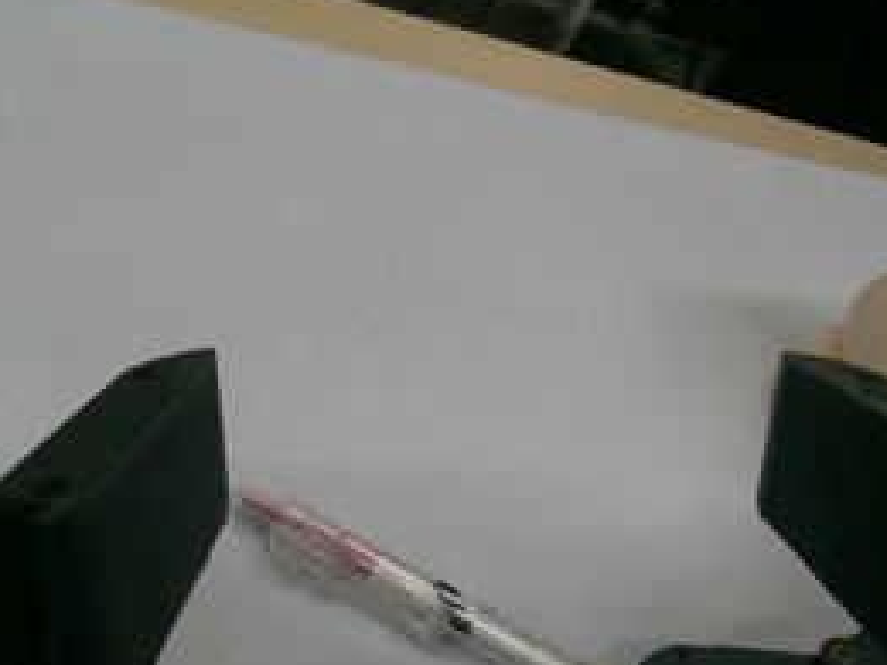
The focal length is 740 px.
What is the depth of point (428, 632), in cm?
18.1
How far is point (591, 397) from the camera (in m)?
0.260
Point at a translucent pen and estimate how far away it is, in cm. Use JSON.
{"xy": [322, 554], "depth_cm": 17.8}
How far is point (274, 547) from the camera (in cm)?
17.6
